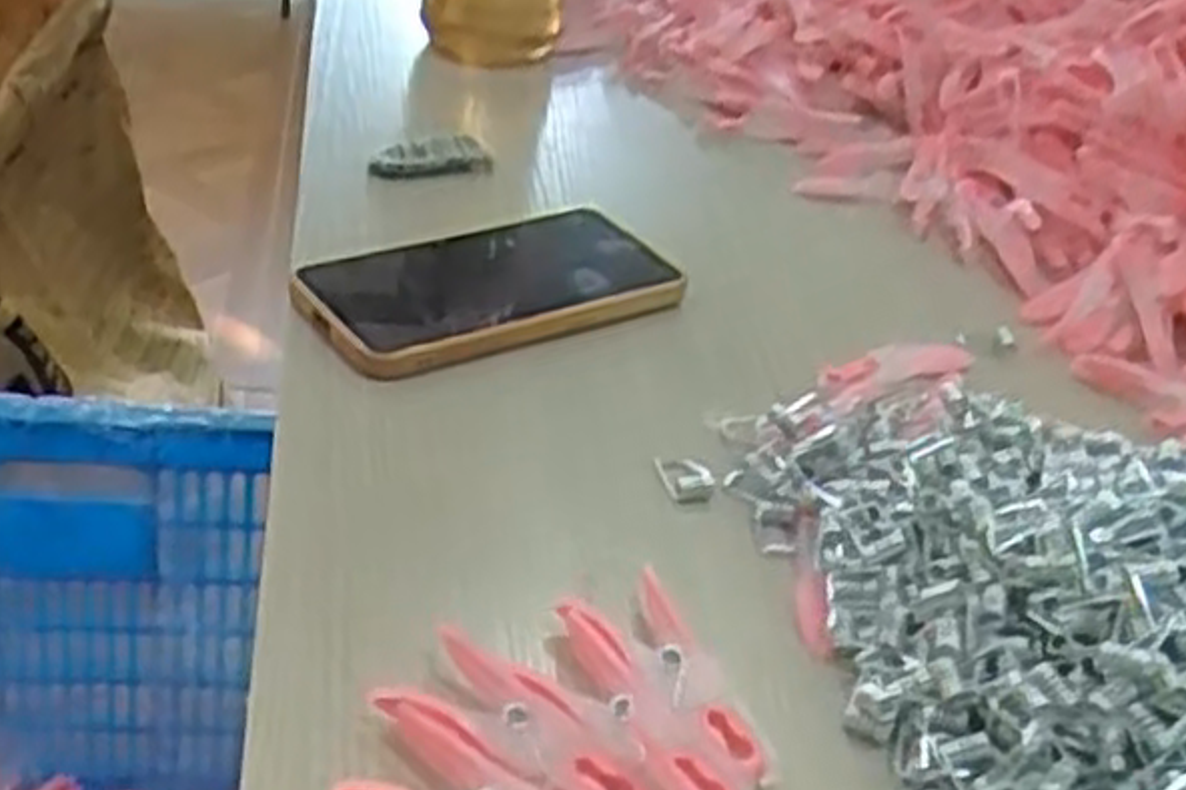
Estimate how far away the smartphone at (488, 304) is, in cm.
58.0
